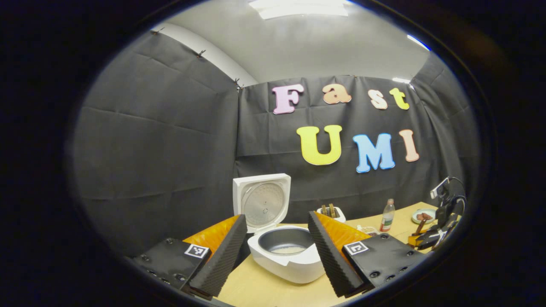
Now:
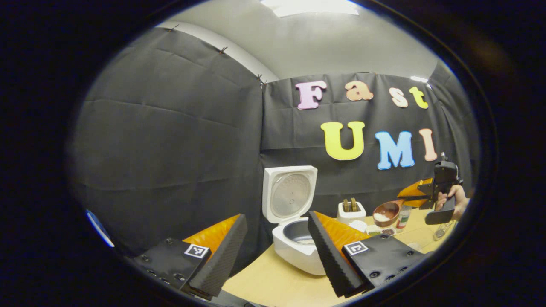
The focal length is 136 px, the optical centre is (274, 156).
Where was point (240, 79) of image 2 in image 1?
[216, 84]
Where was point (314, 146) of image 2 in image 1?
[290, 151]
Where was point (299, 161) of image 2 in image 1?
[275, 168]
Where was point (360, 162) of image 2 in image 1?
[338, 166]
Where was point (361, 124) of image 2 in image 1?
[339, 128]
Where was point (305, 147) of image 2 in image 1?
[281, 153]
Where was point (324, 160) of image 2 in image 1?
[301, 165]
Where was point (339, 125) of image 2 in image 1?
[316, 129]
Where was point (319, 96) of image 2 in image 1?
[295, 100]
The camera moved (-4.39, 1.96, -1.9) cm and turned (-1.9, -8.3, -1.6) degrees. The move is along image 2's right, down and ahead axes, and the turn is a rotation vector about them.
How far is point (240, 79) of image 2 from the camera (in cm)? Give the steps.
Same point in image 1: (216, 84)
Lens distortion: too large to triangulate
Depth ≈ 103.9 cm
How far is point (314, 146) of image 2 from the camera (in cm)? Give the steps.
Same point in image 1: (290, 151)
Lens distortion: small
Without the rotation = (290, 151) rotated by (1.9, 8.3, 1.6) degrees = (311, 147)
Shift in x = 311 - 314 = -3 px, too small to triangulate
Depth ≈ 104.0 cm
